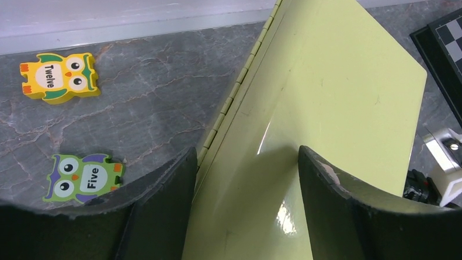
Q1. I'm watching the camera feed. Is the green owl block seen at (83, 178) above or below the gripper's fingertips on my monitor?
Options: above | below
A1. below

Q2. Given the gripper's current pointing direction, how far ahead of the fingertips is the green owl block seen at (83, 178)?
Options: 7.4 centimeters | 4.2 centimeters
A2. 4.2 centimeters

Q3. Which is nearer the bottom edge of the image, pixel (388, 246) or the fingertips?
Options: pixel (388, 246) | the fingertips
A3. pixel (388, 246)

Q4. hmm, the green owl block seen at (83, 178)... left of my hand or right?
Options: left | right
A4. left

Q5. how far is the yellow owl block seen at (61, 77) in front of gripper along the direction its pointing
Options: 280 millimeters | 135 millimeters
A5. 135 millimeters

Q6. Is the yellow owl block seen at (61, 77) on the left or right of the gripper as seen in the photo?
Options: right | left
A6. left

